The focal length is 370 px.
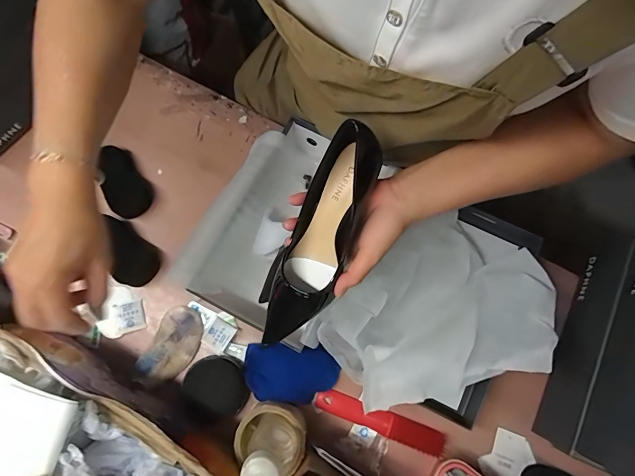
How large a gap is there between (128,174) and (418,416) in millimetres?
594

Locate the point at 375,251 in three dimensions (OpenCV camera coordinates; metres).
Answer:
(0.058, 0.013, 0.374)

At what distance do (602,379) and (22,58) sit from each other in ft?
3.004

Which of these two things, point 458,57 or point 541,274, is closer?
point 458,57

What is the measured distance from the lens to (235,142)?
0.647 meters

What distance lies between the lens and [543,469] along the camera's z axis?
0.509 metres

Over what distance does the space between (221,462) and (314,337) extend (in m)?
0.188

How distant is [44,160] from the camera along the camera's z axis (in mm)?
309

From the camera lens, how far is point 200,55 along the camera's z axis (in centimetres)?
99.9

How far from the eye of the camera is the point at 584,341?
0.515 meters

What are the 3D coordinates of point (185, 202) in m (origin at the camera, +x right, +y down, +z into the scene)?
(-0.221, -0.059, 0.627)

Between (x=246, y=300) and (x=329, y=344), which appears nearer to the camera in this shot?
(x=329, y=344)

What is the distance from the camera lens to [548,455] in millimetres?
620

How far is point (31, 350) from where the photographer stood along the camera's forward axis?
44.4 centimetres

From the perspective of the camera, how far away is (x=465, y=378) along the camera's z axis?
20.18 inches

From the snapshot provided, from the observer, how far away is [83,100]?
12.88 inches

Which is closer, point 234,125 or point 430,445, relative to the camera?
point 430,445

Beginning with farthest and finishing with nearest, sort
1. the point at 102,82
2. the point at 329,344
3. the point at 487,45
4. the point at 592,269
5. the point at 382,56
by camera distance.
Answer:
1. the point at 592,269
2. the point at 329,344
3. the point at 102,82
4. the point at 382,56
5. the point at 487,45

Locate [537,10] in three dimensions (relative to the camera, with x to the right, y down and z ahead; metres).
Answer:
(0.122, -0.127, 0.208)

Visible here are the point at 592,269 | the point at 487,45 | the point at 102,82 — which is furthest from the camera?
the point at 592,269

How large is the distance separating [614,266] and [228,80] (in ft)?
3.346

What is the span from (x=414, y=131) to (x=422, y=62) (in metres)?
0.084

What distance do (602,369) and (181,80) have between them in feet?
2.531
